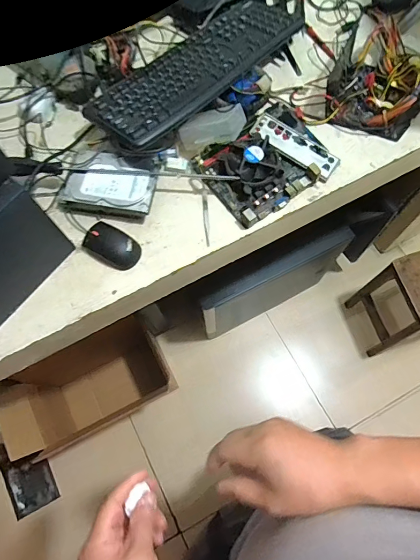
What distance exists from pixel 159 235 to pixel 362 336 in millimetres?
1026

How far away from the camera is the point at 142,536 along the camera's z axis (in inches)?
13.02

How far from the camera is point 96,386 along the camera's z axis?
1.306 meters

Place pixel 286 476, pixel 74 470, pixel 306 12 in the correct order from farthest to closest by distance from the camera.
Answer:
1. pixel 74 470
2. pixel 306 12
3. pixel 286 476

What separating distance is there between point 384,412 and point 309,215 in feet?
2.908

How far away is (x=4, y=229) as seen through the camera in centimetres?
60.2

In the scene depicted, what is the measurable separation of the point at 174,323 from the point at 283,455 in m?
1.057

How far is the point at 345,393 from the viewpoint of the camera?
1328 millimetres

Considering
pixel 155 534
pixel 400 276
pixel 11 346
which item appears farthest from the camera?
pixel 400 276

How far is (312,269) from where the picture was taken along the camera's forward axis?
1301mm

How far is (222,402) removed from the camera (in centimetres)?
137.3

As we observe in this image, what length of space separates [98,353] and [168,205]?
2.587 ft

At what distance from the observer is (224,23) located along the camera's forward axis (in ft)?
2.313

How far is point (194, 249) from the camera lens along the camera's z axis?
2.071 feet

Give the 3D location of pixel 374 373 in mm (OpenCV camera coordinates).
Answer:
(589, 334, 1350)

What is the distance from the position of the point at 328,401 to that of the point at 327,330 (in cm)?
24.8

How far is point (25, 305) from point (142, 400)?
2.687 ft

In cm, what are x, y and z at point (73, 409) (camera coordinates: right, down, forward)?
(-46.4, 43.8, 129.3)

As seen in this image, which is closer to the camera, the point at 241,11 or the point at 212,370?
the point at 241,11

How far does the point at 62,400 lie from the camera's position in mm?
1282

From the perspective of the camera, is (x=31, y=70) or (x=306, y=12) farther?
(x=306, y=12)

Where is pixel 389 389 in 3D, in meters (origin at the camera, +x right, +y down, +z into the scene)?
(0.637, 0.391, 1.341)

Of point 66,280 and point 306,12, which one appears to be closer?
point 66,280
